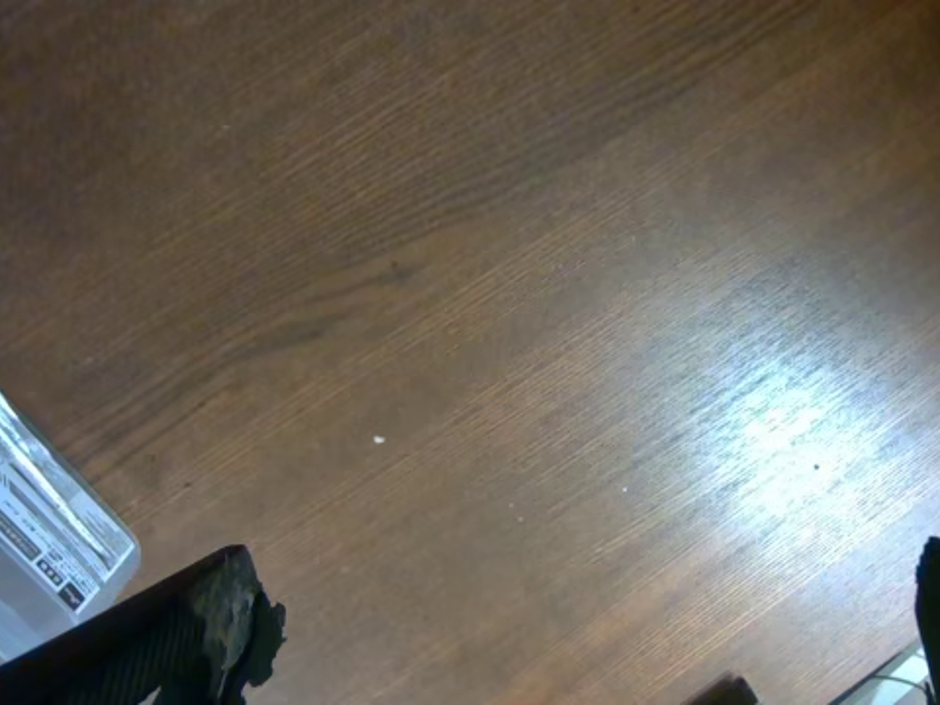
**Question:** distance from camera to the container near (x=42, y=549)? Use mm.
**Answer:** 242

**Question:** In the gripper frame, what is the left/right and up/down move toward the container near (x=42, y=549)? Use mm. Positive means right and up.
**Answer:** (-202, -99)

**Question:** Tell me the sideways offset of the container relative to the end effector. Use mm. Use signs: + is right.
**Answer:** -202

